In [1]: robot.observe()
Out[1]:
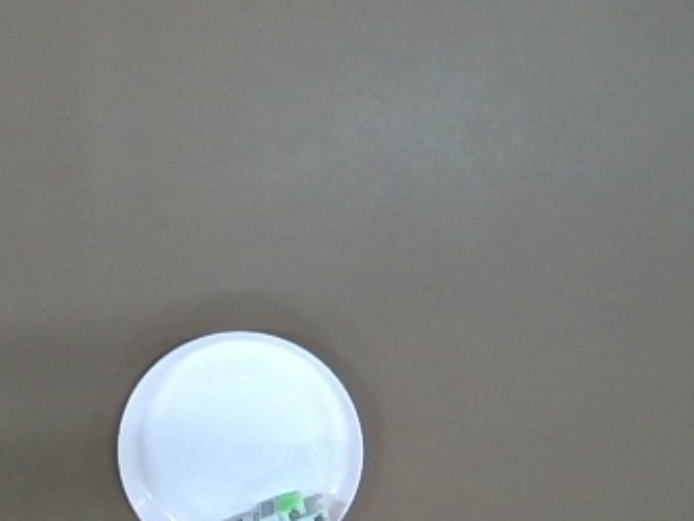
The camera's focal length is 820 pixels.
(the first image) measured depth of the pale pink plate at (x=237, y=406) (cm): 61.2
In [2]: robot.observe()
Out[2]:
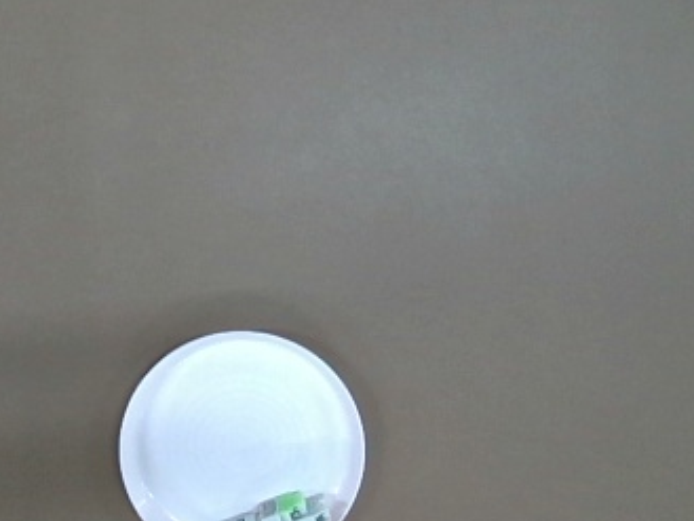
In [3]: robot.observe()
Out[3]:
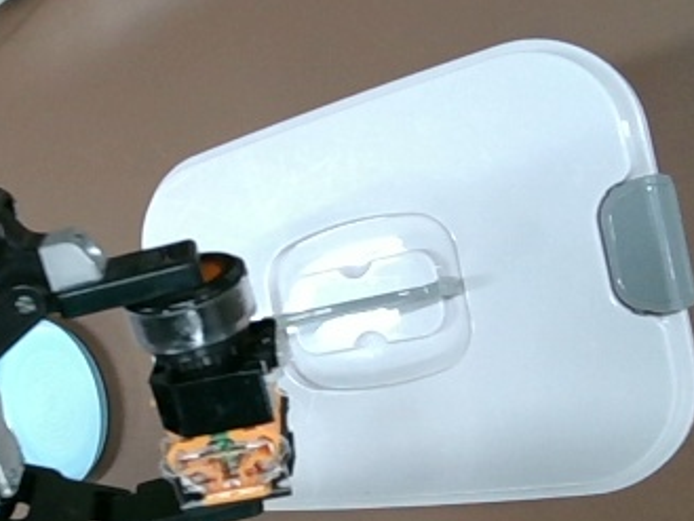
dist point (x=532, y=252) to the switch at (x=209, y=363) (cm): 25.4
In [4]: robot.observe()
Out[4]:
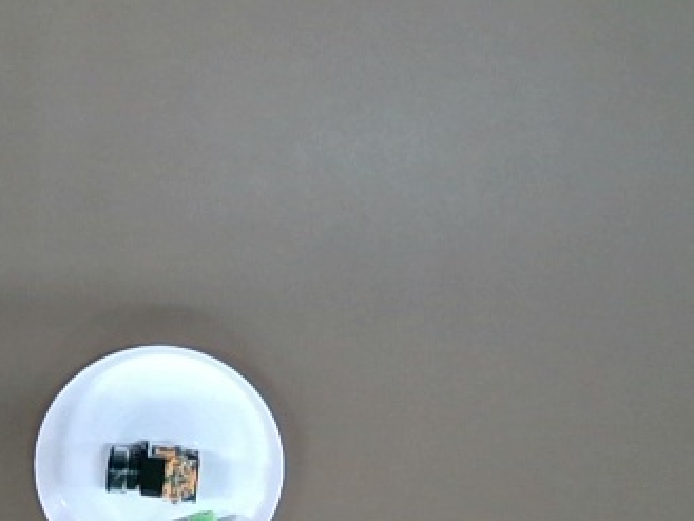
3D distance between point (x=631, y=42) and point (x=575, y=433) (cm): 29.5
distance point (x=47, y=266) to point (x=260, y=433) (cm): 20.1
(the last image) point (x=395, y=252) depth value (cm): 61.7
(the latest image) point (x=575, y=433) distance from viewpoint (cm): 64.6
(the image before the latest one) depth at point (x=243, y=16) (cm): 69.3
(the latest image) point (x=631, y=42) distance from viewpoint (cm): 63.1
